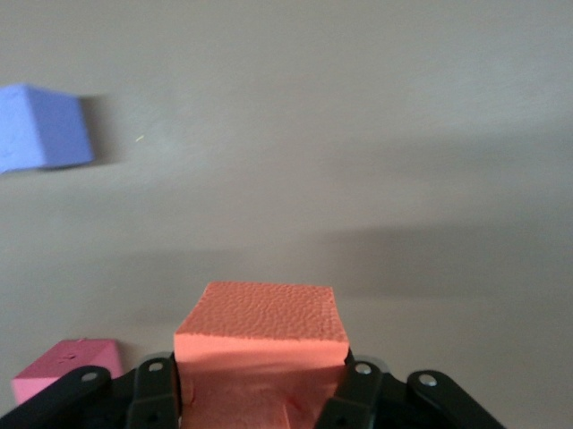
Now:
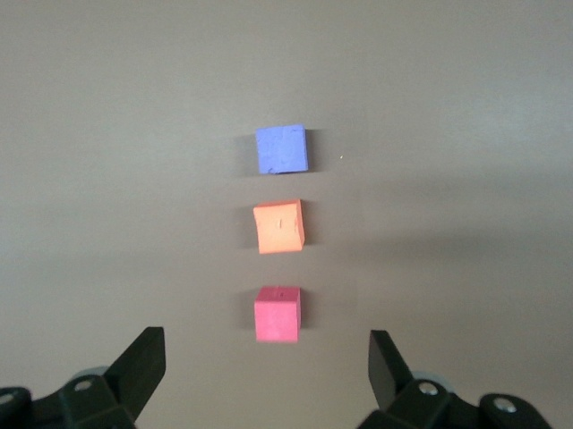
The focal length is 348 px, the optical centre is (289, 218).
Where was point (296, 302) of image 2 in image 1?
hidden
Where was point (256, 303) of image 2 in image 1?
[17, 382]
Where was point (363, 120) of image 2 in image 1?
[165, 74]
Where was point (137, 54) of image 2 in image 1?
out of view
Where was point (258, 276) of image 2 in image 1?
[54, 326]
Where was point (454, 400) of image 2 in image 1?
on the gripper
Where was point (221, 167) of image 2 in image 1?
out of view
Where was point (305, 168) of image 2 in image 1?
[46, 162]
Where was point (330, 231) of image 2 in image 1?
[145, 255]
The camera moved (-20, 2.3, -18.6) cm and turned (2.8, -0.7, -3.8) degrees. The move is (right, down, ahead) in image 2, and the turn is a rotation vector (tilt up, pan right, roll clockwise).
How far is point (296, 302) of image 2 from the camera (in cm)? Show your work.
Same point in image 1: hidden, so can't triangulate
Depth ≈ 49.2 cm
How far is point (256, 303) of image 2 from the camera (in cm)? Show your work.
Same point in image 1: (17, 382)
Lens distortion: small
Without the rotation = (17, 382) rotated by (-2.8, 0.7, 3.8) degrees = (7, 383)
Shift in x = 7 - 256 = -249 px
Pixels from centre = 7 - 289 = -282 px
Depth = (focal length * move right - pixels from centre * move ahead) / shift = (348 * (-20) - (-282) * (-18.6)) / (-249) = (-6960 - 5245.2) / (-249) = -12205.2 / (-249) = 49.0 cm
